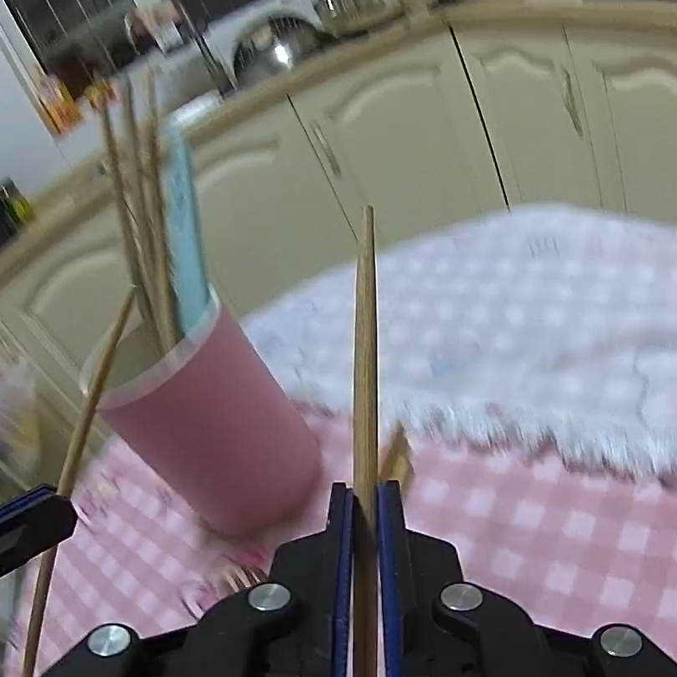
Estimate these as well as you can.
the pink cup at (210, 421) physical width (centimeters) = 7.4
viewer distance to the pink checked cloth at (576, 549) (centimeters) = 19.0
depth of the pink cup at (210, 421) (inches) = 8.6
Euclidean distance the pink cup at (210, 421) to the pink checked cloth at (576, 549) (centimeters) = 16.5
